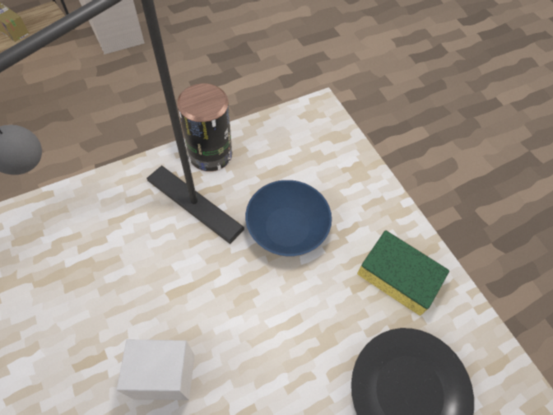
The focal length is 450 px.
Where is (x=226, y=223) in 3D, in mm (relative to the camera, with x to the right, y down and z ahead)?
(-68, 22, 632)

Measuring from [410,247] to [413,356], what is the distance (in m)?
0.139

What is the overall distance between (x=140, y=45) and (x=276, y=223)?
1.413 metres

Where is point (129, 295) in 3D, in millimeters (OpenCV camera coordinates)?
(-187, 112, 589)

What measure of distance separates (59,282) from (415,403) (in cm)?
46.8

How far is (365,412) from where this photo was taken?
0.517 metres

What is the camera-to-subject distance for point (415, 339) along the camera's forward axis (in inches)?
22.05

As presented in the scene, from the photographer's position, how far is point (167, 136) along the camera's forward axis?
1573mm

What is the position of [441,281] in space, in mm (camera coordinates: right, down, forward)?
(214, 96, 576)

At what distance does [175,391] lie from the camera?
0.468 m

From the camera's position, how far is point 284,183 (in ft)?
2.112

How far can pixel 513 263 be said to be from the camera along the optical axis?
1.385 meters

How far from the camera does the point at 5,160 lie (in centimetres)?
33.7

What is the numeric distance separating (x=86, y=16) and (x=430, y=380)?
52.1 cm

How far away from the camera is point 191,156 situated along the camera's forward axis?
0.667 metres

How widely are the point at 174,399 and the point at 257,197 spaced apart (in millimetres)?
273

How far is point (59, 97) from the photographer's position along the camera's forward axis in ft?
5.372

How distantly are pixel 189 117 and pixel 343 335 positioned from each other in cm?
34.0
